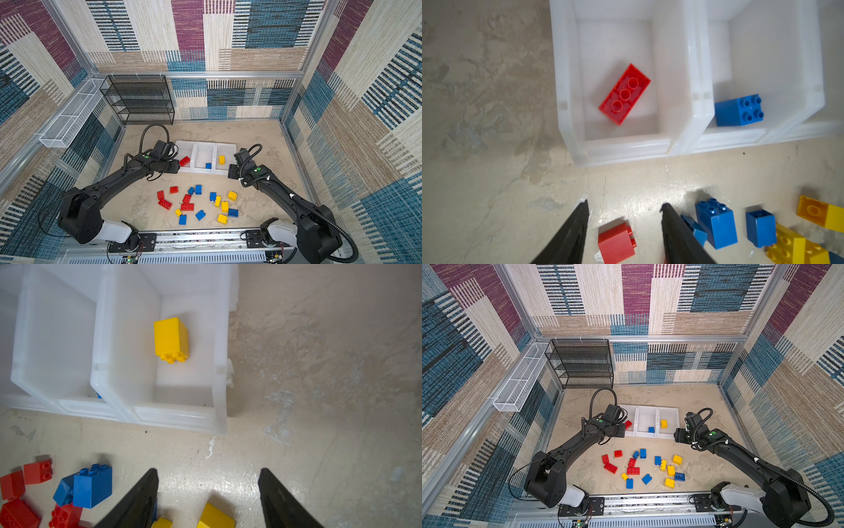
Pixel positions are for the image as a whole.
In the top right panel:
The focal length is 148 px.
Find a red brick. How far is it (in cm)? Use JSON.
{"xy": [624, 94], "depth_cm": 17.2}
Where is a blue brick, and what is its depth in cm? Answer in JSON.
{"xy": [738, 110], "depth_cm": 17.7}
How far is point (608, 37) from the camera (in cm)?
19.0
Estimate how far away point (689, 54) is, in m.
0.129
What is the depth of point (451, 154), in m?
0.168
